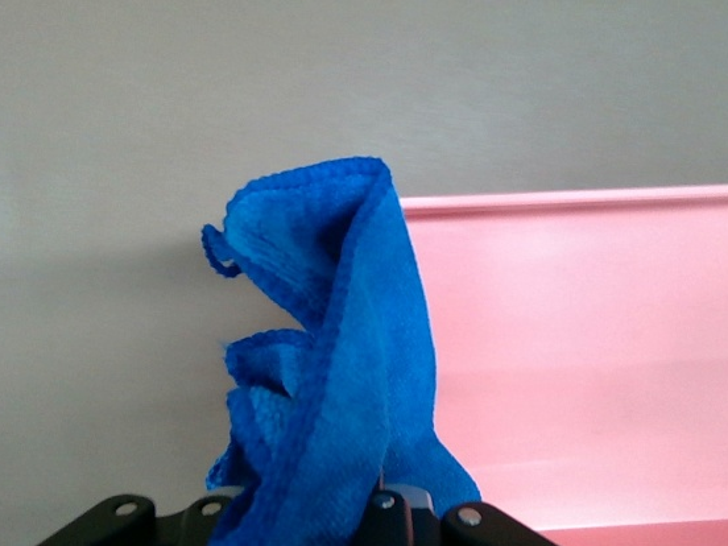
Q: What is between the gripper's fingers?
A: A blue cloth
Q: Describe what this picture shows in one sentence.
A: A black gripper holds a bunched-up blue cloth beside a pink plastic container on a plain grey surface.
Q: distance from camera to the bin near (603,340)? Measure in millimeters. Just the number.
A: 323
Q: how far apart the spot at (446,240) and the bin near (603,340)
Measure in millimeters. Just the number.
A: 121
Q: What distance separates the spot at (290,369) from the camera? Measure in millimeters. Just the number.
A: 151
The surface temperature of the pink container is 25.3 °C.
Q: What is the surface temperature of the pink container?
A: 25.3 °C
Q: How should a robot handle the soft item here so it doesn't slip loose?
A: Pinch a thick fold of the fabric firmly and move it slowly so it doesn't slip or snag.
